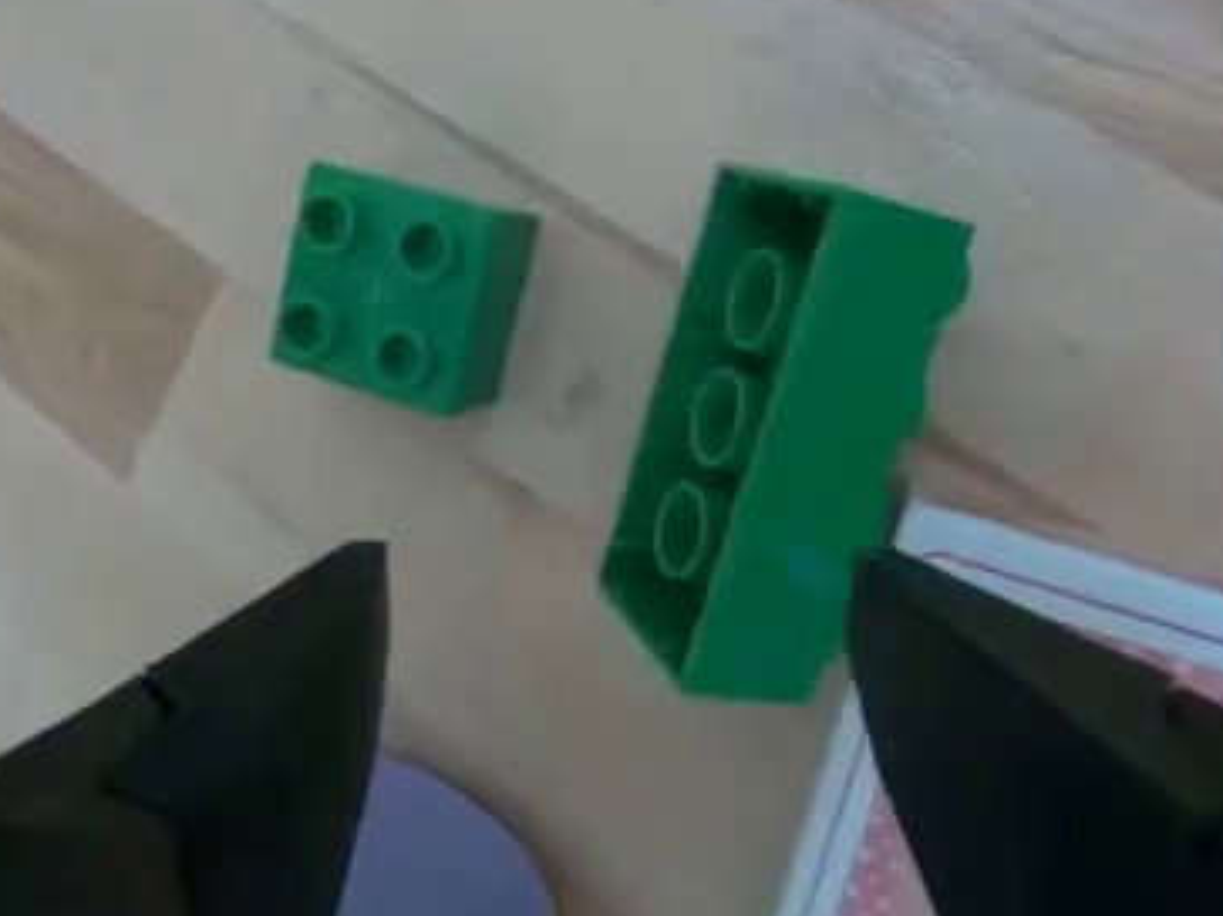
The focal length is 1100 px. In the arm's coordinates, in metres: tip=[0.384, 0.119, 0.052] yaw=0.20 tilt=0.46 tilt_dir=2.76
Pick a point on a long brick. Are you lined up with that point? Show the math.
Long brick: pixel (769, 432)
Where the gripper would land: (704, 518)
Error right in the picture ~ 0.009 m
Error up in the picture ~ 0.013 m
Picture right, in the arm's axes = (cos(yaw), sin(yaw)) = (cos(0.20), sin(0.20)) = (0.980, 0.199)
Picture up, in the arm's axes = (-sin(yaw), cos(yaw)) = (-0.199, 0.980)
Move = error right * picture right + error up * picture up = 0.009 * (0.980, 0.199) + 0.013 * (-0.199, 0.980) = (0.006, 0.015) m
Target = tip + move = (0.384, 0.119) + (0.006, 0.015) = (0.390, 0.134) m
Distance to move = sqrt(0.006**2 + 0.015**2) = 0.016 m
Lined up (within 0.02 m)? 0.016 < 0.02, so yes
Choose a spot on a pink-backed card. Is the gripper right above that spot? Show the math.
Pink-backed card: pixel (894, 907)
Where the gripper would land: (704, 518)
Error right in the picture ~ 0.025 m
Error up in the picture ~ -0.054 m
Picture right, in the arm's axes = (cos(yaw), sin(yaw)) = (cos(0.20), sin(0.20)) = (0.980, 0.199)
Picture up, in the arm's axes = (-sin(yaw), cos(yaw)) = (-0.199, 0.980)
Move = error right * picture right + error up * picture up = 0.025 * (0.980, 0.199) + (-0.054) * (-0.199, 0.980) = (0.035, -0.048) m
Target = tip + move = (0.384, 0.119) + (0.035, -0.048) = (0.419, 0.071) m
Distance to move = sqrt(0.035**2 + (-0.048)**2) = 0.059 m
Lined up (within 0.02 m)? 0.059 >= 0.02, so no
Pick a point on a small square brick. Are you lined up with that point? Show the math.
Small square brick: pixel (409, 287)
Where the gripper would land: (704, 518)
Error right in the picture ~ -0.047 m
Error up in the picture ~ 0.029 m
Picture right, in the arm's axes = (cos(yaw), sin(yaw)) = (cos(0.20), sin(0.20)) = (0.980, 0.199)
Picture up, in the arm's axes = (-sin(yaw), cos(yaw)) = (-0.199, 0.980)
Move = error right * picture right + error up * picture up = -0.047 * (0.980, 0.199) + 0.029 * (-0.199, 0.980) = (-0.052, 0.019) m
Target = tip + move = (0.384, 0.119) + (-0.052, 0.019) = (0.332, 0.138) m
Distance to move = sqrt((-0.052)**2 + 0.019**2) = 0.055 m
Lined up (within 0.02 m)? 0.055 >= 0.02, so no
